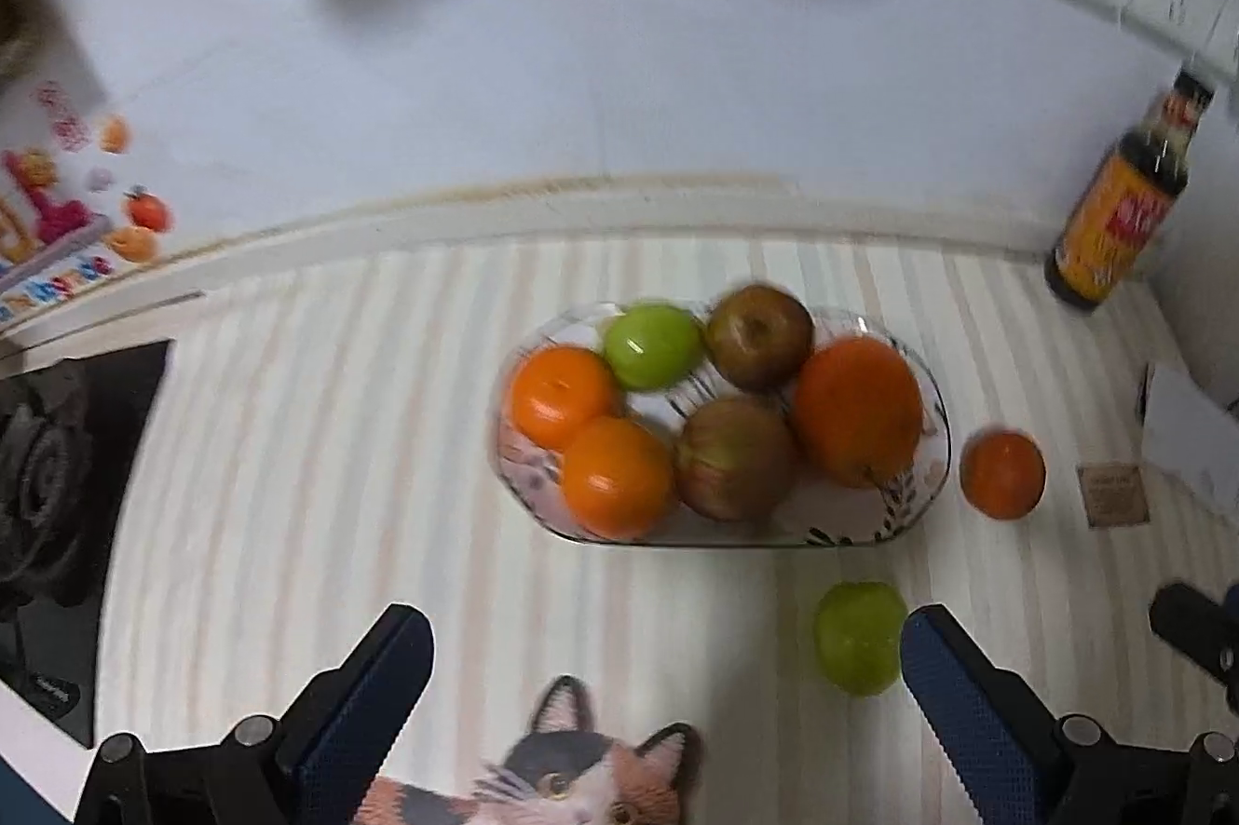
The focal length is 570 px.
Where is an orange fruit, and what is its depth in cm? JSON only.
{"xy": [858, 403], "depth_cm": 27.5}
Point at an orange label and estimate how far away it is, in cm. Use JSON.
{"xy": [1123, 210], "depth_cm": 29.8}
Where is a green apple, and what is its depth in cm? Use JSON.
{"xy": [858, 617], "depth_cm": 25.8}
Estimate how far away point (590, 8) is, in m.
0.264
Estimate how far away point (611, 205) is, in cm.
40.1
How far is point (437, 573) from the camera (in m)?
0.315
